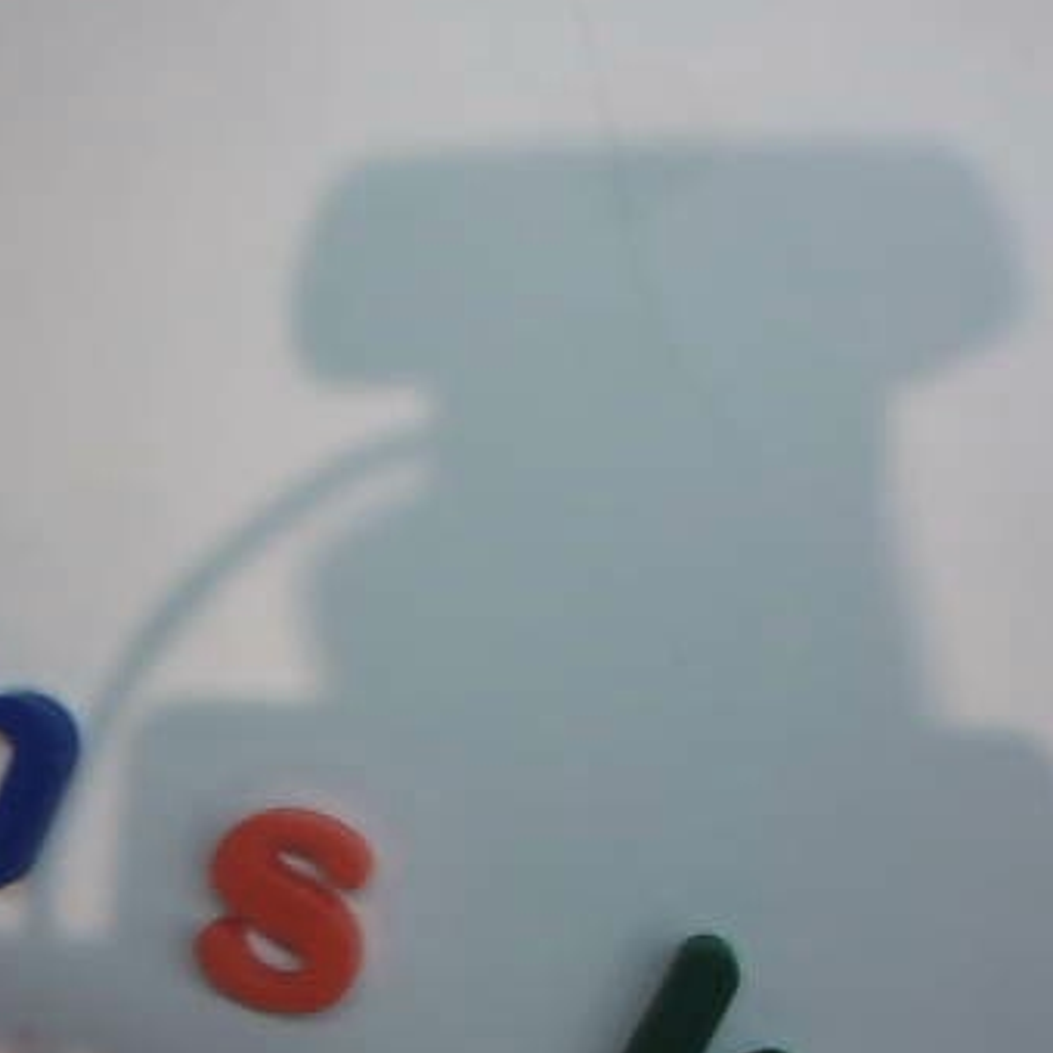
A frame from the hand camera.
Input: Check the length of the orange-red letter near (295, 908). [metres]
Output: The true length of the orange-red letter near (295, 908), not its pixel size, is 0.025 m.
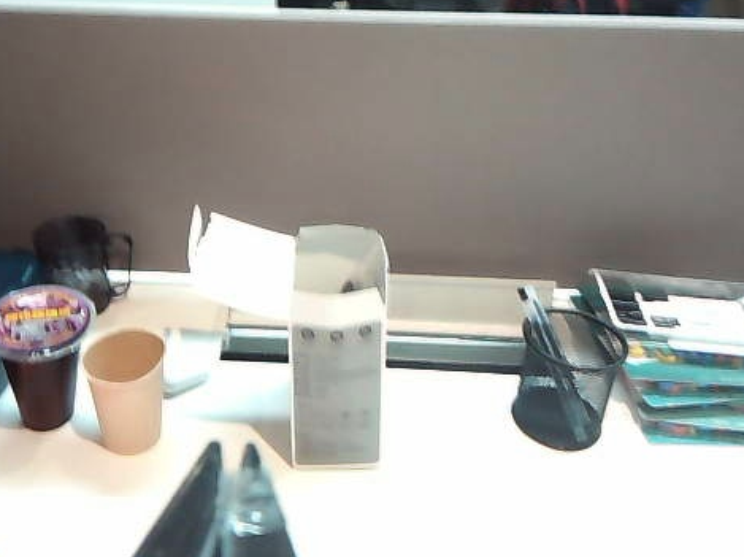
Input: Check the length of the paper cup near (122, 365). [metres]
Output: The true length of the paper cup near (122, 365), not its pixel size, is 0.107 m.
